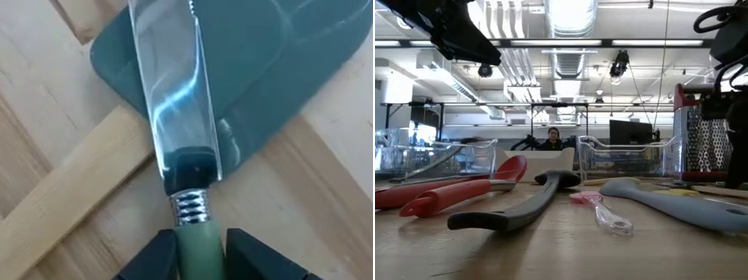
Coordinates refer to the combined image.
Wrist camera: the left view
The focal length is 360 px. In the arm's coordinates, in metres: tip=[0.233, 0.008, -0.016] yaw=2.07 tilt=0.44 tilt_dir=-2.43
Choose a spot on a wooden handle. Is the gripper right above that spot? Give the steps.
Wooden handle: at (82, 182)
Going straight down, the gripper lands at: (208, 249)
Gap right in the picture ≈ -0.037 m
Gap up in the picture ≈ 0.020 m
Picture right, in the arm's axes = (cos(yaw), sin(yaw)) = (cos(2.07), sin(2.07)) = (-0.479, 0.878)
Picture up, in the arm's axes = (-sin(yaw), cos(yaw)) = (-0.878, -0.479)
Move = gap right · picture right + gap up · picture up = -0.037 · (-0.479, 0.878) + 0.020 · (-0.878, -0.479) = (0.000, -0.042) m
New position = tip + move = (0.233, 0.008) + (0.000, -0.042) = (0.233, -0.034) m
Length of the move = √(0.000² + (-0.042)²) = 0.042 m
Lined up (within 0.02 m)? 0.042 ≥ 0.02, so no
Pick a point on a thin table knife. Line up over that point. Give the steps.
Thin table knife: at (174, 113)
Going straight down, the gripper lands at: (208, 249)
Gap right in the picture ≈ -0.009 m
Gap up in the picture ≈ 0.038 m
Picture right, in the arm's axes = (cos(yaw), sin(yaw)) = (cos(2.07), sin(2.07)) = (-0.479, 0.878)
Picture up, in the arm's axes = (-sin(yaw), cos(yaw)) = (-0.878, -0.479)
Move = gap right · picture right + gap up · picture up = -0.009 · (-0.479, 0.878) + 0.038 · (-0.878, -0.479) = (-0.029, -0.026) m
New position = tip + move = (0.233, 0.008) + (-0.029, -0.026) = (0.204, -0.018) m
Length of the move = √((-0.029)² + (-0.026)²) = 0.039 m
Lined up to begin with (within 0.02 m)? 0.039 ≥ 0.02, so no
